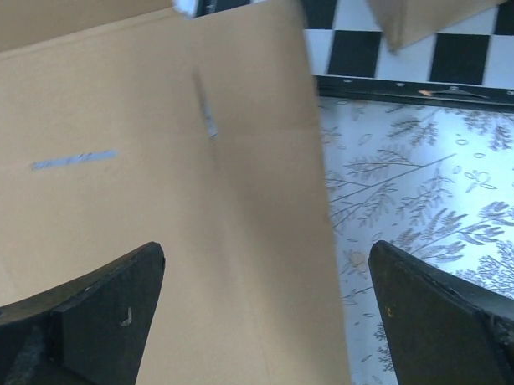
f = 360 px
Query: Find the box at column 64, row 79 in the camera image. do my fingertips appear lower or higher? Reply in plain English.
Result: The fingertips are lower in the camera image.
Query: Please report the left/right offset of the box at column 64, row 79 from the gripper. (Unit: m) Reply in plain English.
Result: 0.112 metres to the left, roughly.
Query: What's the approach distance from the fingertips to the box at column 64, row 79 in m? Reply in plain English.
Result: 0.099 metres ahead.
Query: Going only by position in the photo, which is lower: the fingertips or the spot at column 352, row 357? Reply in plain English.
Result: The spot at column 352, row 357 is lower in the photo.
